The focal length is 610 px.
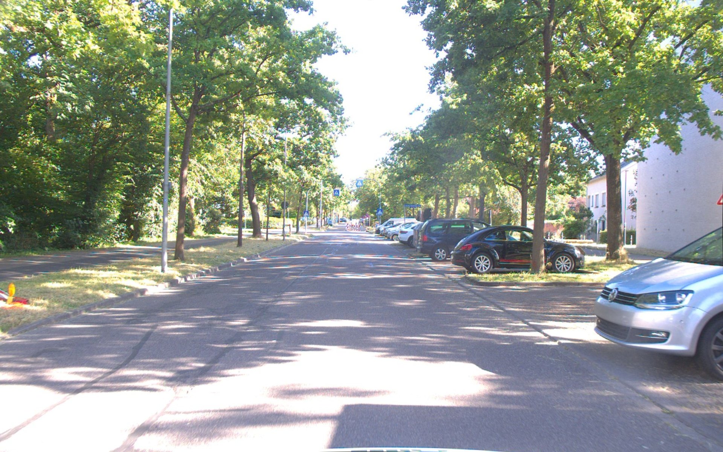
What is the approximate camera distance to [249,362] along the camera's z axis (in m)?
6.66

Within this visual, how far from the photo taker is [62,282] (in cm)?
1354

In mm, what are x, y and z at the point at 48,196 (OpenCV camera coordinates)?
(-13643, -1039, 26037)

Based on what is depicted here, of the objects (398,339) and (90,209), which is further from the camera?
(90,209)

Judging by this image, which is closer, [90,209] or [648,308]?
[648,308]

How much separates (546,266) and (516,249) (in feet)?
3.74

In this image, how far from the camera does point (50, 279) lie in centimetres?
1417

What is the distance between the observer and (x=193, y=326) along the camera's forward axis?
9147 millimetres

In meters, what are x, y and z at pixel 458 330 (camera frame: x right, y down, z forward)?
(1.31, 1.49, 8.77)

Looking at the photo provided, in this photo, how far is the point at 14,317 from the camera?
9.34 meters

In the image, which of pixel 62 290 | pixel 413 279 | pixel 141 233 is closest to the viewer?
pixel 62 290

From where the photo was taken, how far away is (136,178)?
36.0 metres

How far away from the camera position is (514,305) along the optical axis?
11.5 meters

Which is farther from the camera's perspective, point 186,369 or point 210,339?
point 210,339

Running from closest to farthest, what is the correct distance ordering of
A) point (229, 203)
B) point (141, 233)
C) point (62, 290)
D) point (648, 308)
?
point (648, 308) < point (62, 290) < point (141, 233) < point (229, 203)

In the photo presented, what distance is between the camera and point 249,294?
43.5 ft

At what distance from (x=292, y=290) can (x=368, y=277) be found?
3.52 meters

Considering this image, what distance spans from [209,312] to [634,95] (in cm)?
1278

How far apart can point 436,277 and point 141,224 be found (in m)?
24.9

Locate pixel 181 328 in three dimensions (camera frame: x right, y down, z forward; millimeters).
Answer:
(-2741, 1488, 8945)

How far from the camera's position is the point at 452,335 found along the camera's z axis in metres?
8.39

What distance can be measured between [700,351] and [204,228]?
52277 millimetres

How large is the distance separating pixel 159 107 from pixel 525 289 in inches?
758
